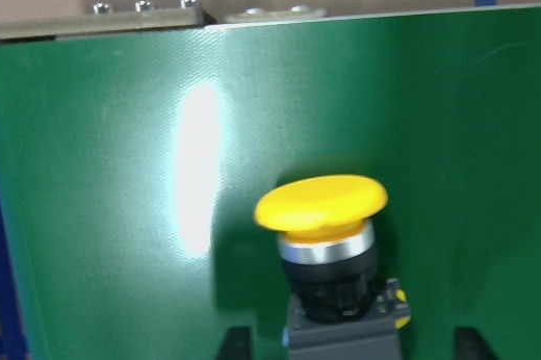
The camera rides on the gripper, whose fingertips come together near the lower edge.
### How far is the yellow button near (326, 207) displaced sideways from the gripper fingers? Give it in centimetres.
left by 1.1 centimetres

